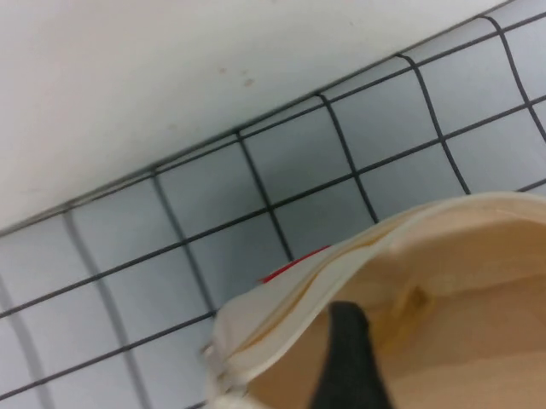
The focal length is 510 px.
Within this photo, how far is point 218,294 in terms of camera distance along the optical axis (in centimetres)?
29.4

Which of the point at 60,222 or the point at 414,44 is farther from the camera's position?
the point at 414,44

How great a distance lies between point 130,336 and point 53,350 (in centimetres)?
4.4

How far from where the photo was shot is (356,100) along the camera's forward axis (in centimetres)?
33.6

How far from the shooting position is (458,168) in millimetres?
327

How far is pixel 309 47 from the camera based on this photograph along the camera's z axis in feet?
0.904

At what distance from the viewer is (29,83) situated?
8.31 inches

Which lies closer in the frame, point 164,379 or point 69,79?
point 69,79

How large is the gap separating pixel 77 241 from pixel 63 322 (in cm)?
4.6

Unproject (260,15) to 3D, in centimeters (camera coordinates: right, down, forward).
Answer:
(-0.4, -8.7, 22.9)

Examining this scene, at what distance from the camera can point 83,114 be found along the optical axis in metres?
0.248

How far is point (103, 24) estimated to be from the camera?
19.4 cm

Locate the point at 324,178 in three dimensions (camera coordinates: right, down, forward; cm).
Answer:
(3.5, -2.1, 32.5)

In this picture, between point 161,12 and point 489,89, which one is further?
point 489,89

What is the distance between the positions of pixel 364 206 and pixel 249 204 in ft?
0.238

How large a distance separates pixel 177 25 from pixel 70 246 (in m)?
0.152

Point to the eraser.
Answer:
(409, 309)

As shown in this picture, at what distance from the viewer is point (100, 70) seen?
0.220 meters
